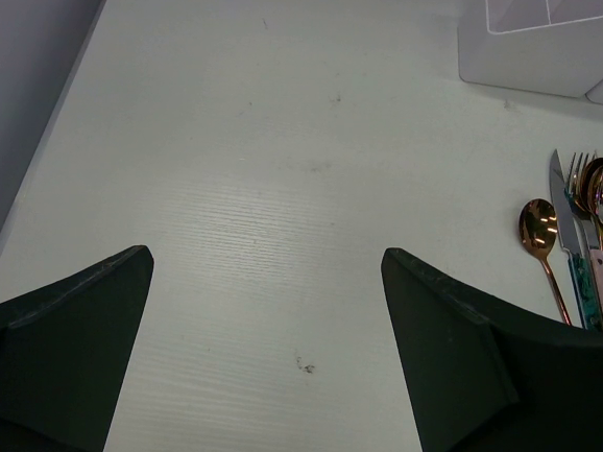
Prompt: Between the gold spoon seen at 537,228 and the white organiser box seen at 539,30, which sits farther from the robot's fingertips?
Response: white organiser box

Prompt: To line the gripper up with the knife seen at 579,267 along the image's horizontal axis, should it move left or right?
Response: right

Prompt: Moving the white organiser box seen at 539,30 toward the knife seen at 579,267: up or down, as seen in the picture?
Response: down

